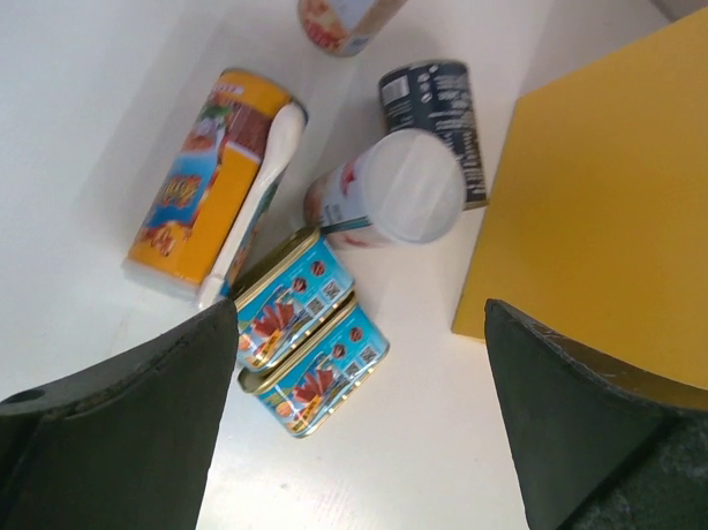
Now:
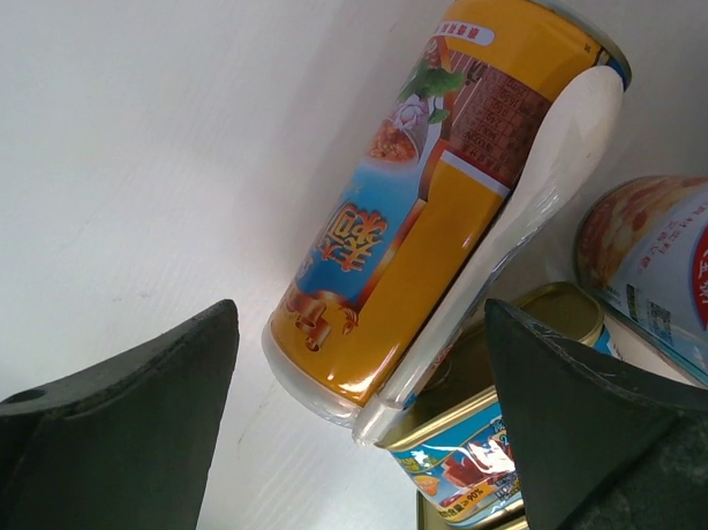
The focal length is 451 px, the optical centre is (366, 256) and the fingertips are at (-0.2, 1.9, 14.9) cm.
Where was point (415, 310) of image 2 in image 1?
[224, 221]
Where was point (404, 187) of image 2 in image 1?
[208, 160]
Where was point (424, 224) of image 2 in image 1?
[222, 176]
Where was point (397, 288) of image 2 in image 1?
[212, 211]
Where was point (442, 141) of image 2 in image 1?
[225, 137]
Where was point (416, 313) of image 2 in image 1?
[225, 224]
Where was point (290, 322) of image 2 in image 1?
[145, 246]
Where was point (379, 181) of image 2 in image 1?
[193, 160]
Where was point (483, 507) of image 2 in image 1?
[279, 348]
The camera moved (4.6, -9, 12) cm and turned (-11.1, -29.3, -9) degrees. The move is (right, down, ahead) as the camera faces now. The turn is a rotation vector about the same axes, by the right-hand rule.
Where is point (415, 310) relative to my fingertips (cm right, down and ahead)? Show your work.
In image 1: (224, 221)
Lens distortion: small
Corrected for the turn = (224, 221) rotated by (11.1, 29.3, 9) degrees = (474, 127)
Parallax in y = 127 - 310 = -183 px
Pixels from centre = 127 - 256 = -129 px
Depth = (focal length * move down - pixels from centre * move ahead) / parallax = (451 * (-9) - (-129) * 12) / (-183) = (-4059 - (-1548)) / (-183) = -2511 / (-183) = 13.7 cm
Right of the camera = (x - centre x) * depth / focal length = (415 - 366) * 13.7 / 451 = 1.5 cm
Down from the camera = (y - centre y) * depth / focal length = (310 - 256) * 13.7 / 451 = 1.6 cm
From the fingertips = (right, down, depth) - fingertips = (1.5, 1.6, 13.7) - (-0.2, 1.9, 14.9) = (1.7, -0.3, -1.2) cm
Between the fingers? maybe
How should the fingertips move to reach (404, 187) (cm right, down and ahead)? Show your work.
In image 1: (208, 160)
Lens distortion: small
Corrected for the turn = (208, 160) rotated by (11.1, 29.3, 9) degrees = (468, 61)
Parallax in y = 61 - 187 = -126 px
Pixels from centre = 61 - 256 = -195 px
Depth = (focal length * move down - pixels from centre * move ahead) / parallax = (451 * (-9) - (-195) * 12) / (-126) = (-4059 - (-2340)) / (-126) = -1719 / (-126) = 13.6 cm
Right of the camera = (x - centre x) * depth / focal length = (404 - 366) * 13.6 / 451 = 1.1 cm
Down from the camera = (y - centre y) * depth / focal length = (187 - 256) * 13.6 / 451 = -2.1 cm
From the fingertips = (right, down, depth) - fingertips = (1.1, -2.1, 13.6) - (-0.2, 1.9, 14.9) = (1.3, -4.0, -1.3) cm
Between the fingers? no
